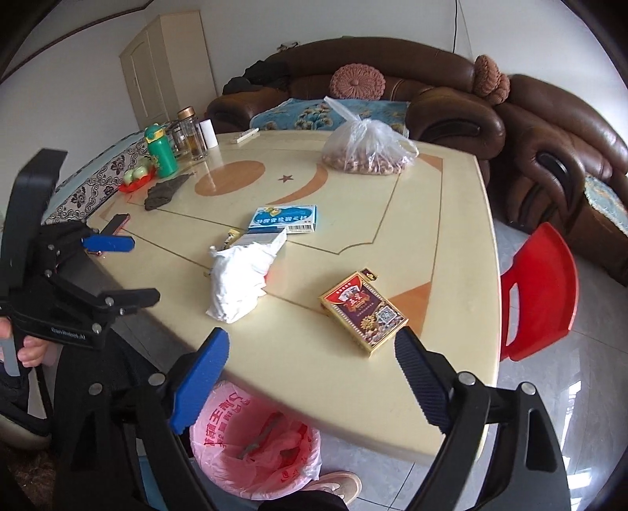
what's the real distance the dark cloth @ [165, 191] to the green bottle @ [161, 151]
Tell me briefly. About 22.7 cm apart.
depth of the green bottle @ [161, 151]
Tell me briefly. The camera is 64.3 cm from the green bottle @ [161, 151].
What depth would a depth sensor at the camera report for the spot at [185, 77]? Tell me briefly. It's about 174.2 cm away.
Estimate the camera's range to the dark cloth @ [165, 191]. Tell me briefly. The dark cloth @ [165, 191] sits about 56.0 cm away.
